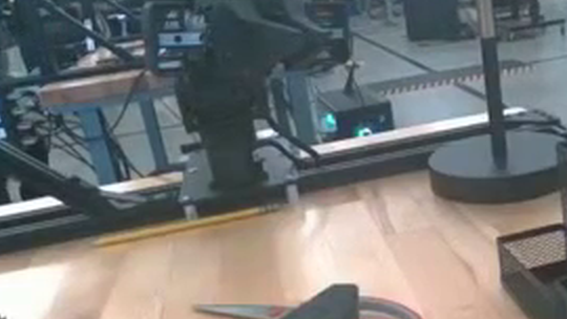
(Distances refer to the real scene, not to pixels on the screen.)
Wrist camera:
I want to know how far the spot at x=347, y=171 is from the spot at x=565, y=284. Close to 407 mm.
The spot at x=166, y=250 and the spot at x=406, y=55: distance? 4024 mm
The spot at x=450, y=108 is less than 4000 mm from camera, true? Yes
Depth of the spot at x=313, y=30 minus depth of the spot at x=565, y=284? It's 189 mm deeper.
the spot at x=166, y=250 further from lens than the spot at x=406, y=55 No
Tell me the distance from the viewpoint to the spot at x=347, y=171. It's roughly 769 mm from the lens.
